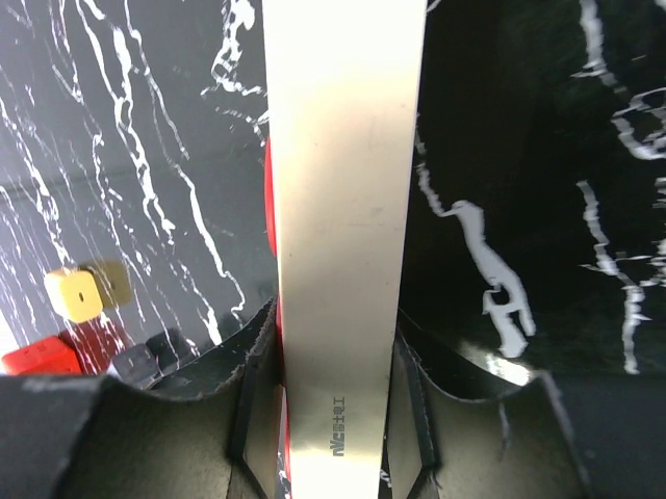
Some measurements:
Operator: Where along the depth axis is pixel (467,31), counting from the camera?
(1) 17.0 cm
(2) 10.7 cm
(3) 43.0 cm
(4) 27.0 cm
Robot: 2
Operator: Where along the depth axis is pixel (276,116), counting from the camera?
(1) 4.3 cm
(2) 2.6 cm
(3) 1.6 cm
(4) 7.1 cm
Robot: 4
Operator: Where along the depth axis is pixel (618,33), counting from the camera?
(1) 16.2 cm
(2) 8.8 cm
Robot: 2
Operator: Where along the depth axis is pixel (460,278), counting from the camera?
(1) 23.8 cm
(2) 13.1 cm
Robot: 2
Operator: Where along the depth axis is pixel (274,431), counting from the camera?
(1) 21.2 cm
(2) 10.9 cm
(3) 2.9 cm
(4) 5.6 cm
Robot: 2
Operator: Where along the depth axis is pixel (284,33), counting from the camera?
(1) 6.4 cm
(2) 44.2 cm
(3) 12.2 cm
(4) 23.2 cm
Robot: 1
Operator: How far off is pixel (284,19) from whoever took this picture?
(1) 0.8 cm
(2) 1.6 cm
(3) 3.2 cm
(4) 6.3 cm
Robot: 4
